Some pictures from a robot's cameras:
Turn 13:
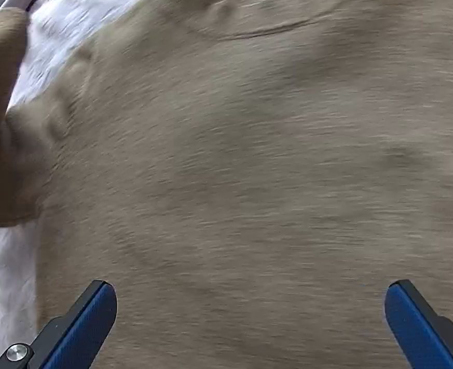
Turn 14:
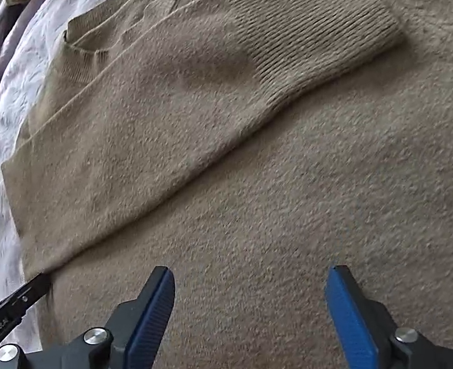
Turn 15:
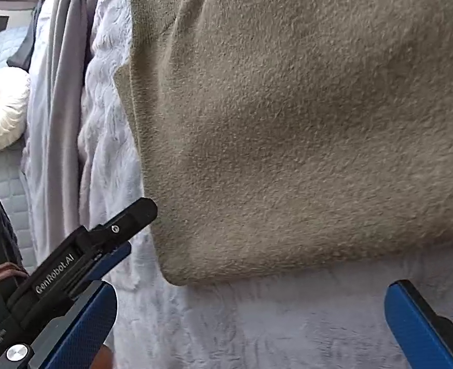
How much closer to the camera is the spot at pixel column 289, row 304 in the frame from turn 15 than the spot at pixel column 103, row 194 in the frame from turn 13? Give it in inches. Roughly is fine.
2
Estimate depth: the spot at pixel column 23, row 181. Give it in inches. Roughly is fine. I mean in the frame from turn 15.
44
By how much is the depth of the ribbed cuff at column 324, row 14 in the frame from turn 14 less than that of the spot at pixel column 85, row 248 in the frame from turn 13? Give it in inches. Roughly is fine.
3
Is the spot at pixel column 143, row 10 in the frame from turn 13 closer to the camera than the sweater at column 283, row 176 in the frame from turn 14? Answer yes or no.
no
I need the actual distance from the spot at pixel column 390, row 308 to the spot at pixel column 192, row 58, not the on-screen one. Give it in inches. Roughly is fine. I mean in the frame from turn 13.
8
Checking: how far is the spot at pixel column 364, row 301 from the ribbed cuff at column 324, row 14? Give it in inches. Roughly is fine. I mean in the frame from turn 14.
5
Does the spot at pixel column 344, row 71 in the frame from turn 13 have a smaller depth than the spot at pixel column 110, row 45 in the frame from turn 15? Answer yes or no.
yes
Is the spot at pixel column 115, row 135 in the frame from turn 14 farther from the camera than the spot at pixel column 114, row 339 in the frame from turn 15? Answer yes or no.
no
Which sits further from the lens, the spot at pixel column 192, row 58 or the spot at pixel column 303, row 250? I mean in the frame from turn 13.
spot at pixel column 192, row 58
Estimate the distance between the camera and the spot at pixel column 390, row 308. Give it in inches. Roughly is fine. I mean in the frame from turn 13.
4
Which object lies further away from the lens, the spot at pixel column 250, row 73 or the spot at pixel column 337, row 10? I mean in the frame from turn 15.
spot at pixel column 250, row 73
